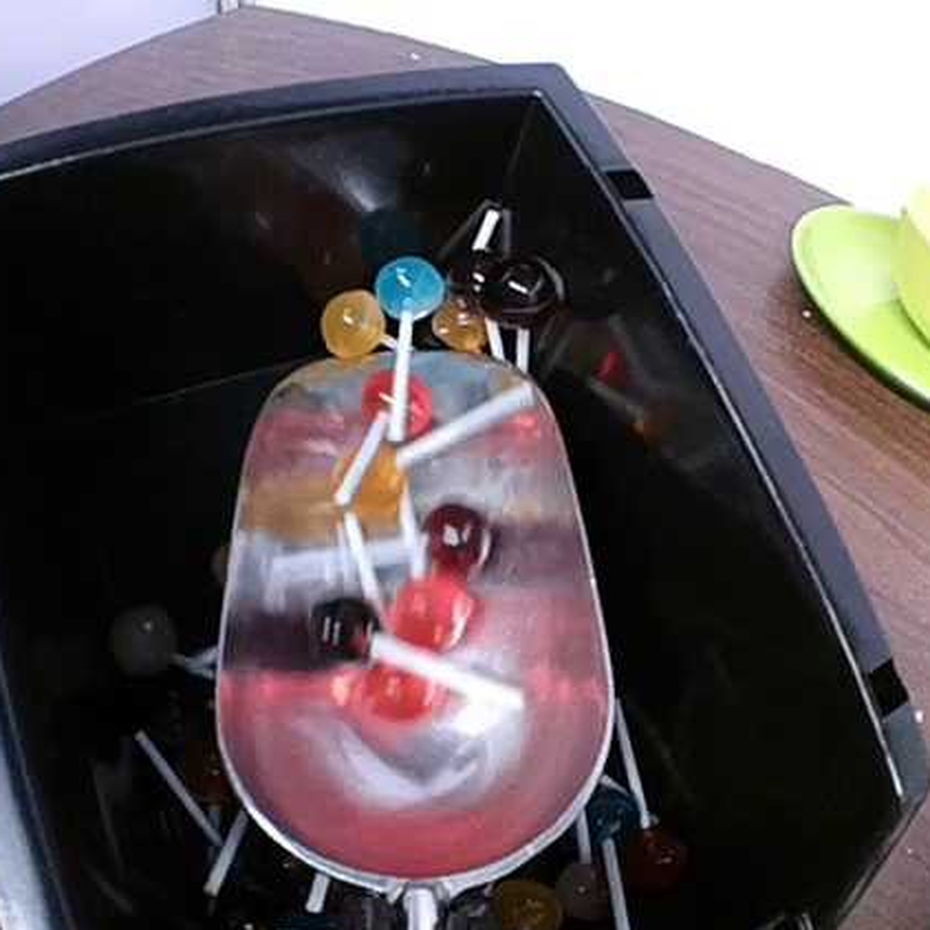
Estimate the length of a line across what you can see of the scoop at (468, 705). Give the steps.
Real size ≈ 5.7 cm
Edges: (217, 705), (611, 705)
Size in the image = 611 - 217 = 394 px
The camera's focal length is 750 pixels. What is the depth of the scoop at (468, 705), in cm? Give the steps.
Depth = focal length · real size / size in the image = 750 · 5.7 / 394 = 10.9 cm
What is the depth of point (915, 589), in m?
0.202
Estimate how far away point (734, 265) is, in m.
0.296
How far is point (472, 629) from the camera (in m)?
0.118
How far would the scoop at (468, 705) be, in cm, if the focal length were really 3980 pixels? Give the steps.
Depth = focal length · real size / size in the image = 3980 · 5.7 / 394 = 57.6 cm
